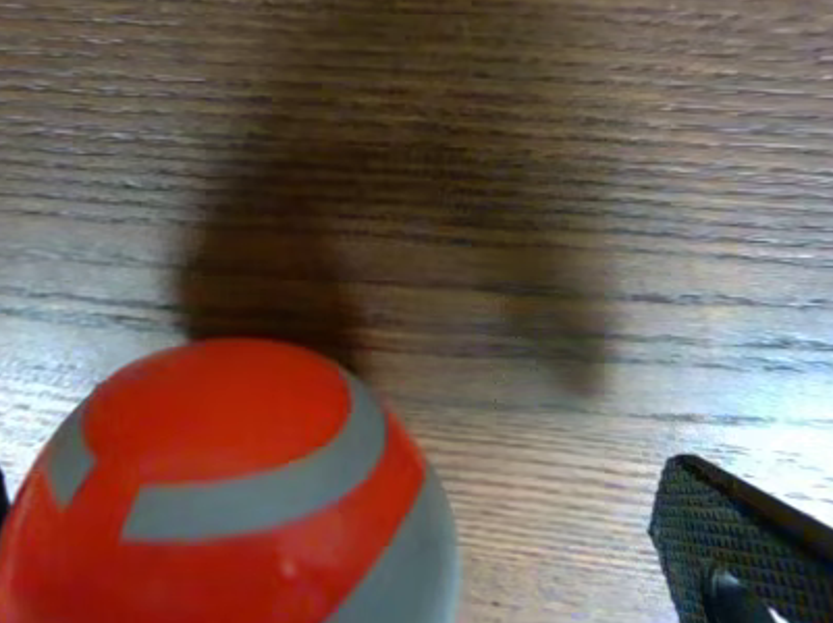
Query: How far left or right should I steer the arm to line up with the red ball? Report lengths in mm. Tell me briefly.
Result: For the red ball: 10mm to the left.
Query: how far away is the red ball from the camera in this shot
Report lengths in mm. Tell me briefly.
Result: The depth is 72mm.
